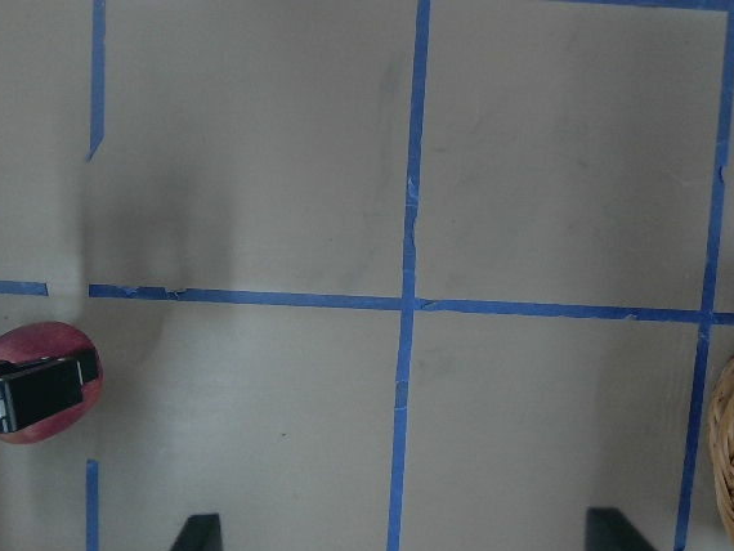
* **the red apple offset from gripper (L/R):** 0.230 m to the left
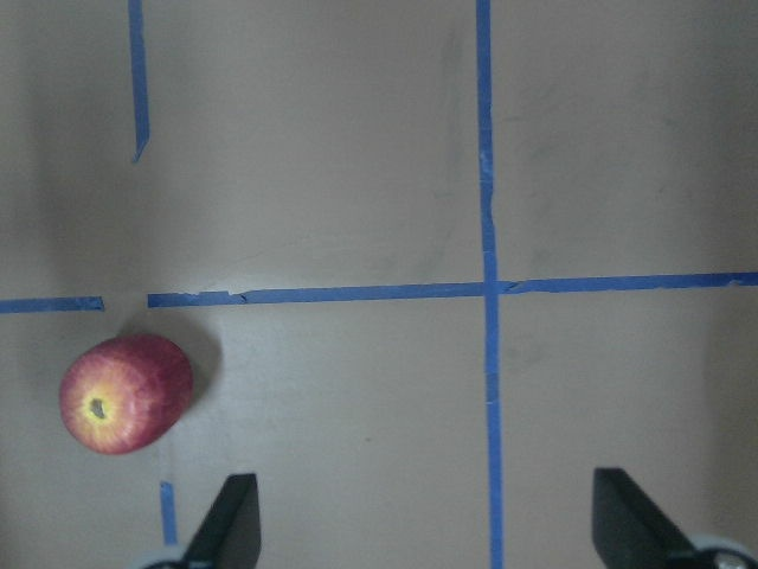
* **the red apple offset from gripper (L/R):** 0.171 m to the left
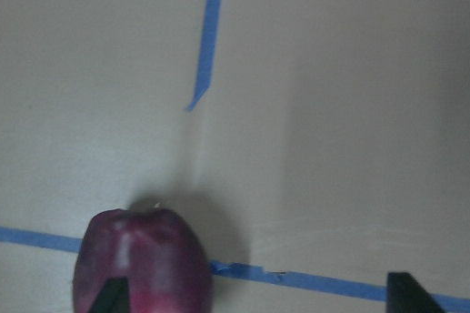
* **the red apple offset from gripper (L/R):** 0.053 m to the left
